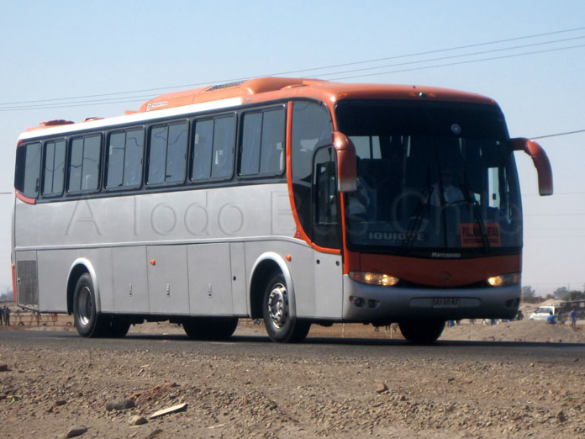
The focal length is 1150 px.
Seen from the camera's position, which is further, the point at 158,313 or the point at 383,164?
the point at 158,313

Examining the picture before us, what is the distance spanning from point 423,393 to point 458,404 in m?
1.05

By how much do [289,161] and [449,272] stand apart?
112 inches

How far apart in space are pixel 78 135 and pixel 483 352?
10460mm

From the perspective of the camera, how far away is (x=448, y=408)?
29.1 ft

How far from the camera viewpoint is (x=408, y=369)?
12.0 m

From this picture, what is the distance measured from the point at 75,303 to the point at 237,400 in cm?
1281

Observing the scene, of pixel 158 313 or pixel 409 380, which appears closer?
pixel 409 380

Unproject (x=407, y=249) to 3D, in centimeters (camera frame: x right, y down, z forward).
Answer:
(155, 40, 1554)

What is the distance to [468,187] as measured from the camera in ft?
52.6

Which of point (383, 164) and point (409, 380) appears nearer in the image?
point (409, 380)

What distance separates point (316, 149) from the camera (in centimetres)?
1604

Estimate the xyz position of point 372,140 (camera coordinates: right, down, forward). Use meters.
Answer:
(1.11, -1.08, 15.85)

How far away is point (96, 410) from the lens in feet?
35.0

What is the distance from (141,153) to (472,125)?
255 inches

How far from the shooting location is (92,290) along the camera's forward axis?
2164cm

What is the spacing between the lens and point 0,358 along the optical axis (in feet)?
52.8

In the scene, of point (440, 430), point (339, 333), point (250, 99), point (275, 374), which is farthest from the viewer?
point (339, 333)

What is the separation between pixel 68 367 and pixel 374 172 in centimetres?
483

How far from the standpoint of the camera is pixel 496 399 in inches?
374

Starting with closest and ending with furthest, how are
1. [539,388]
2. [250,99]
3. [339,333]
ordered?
[539,388] → [250,99] → [339,333]

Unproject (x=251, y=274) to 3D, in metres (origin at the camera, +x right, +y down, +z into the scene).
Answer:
(-0.63, 0.84, 17.65)

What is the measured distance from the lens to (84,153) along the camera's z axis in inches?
860
